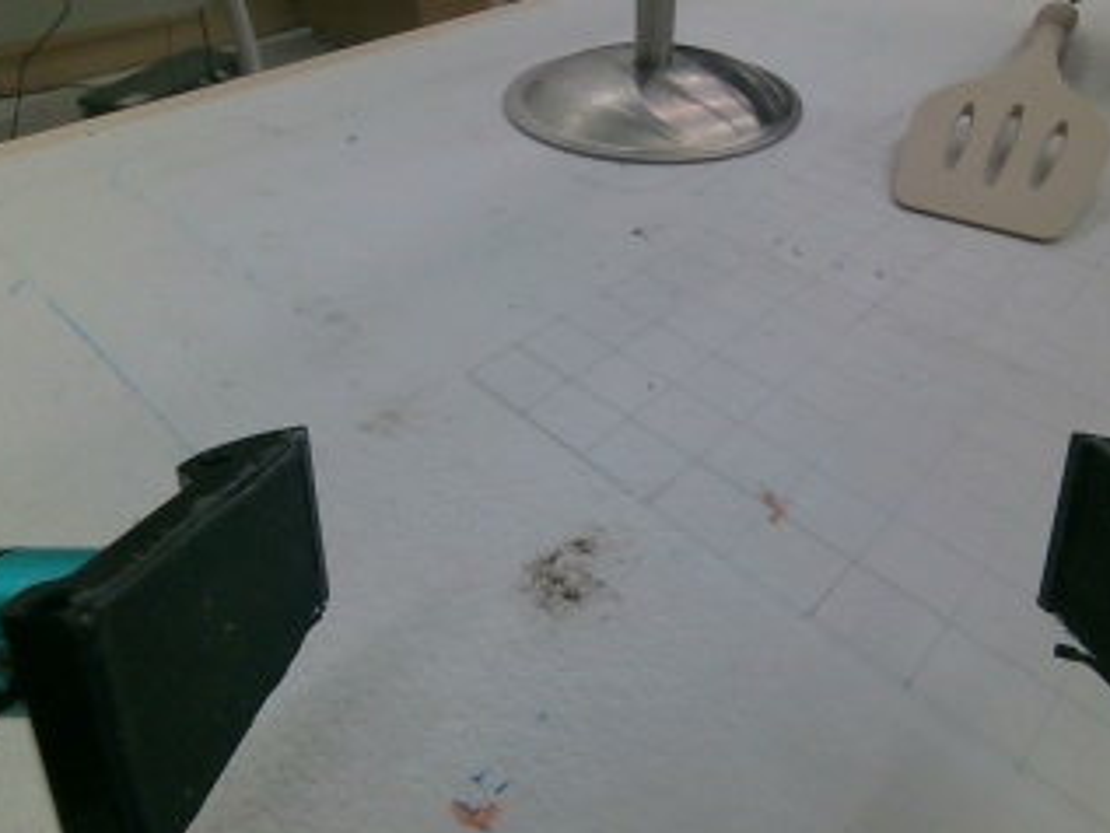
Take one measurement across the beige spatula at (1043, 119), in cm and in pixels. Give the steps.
Actual size ≈ 7.0 cm
Opposite edges: (939, 93), (1109, 136)
Size in pixels = sqrt((1109 - 939)^2 + (136 - 93)^2) = 175 px
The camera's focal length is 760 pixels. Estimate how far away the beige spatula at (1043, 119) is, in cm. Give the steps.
Distance = focal length * actual size / size in pixels = 760 * 7.0 / 175 = 30.4 cm
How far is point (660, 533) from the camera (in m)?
0.187
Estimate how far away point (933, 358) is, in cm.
23.8
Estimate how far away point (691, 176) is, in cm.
32.7
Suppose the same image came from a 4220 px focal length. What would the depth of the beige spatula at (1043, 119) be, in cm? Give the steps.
Distance = focal length * actual size / size in pixels = 4220 * 7.0 / 175 = 168.8 cm
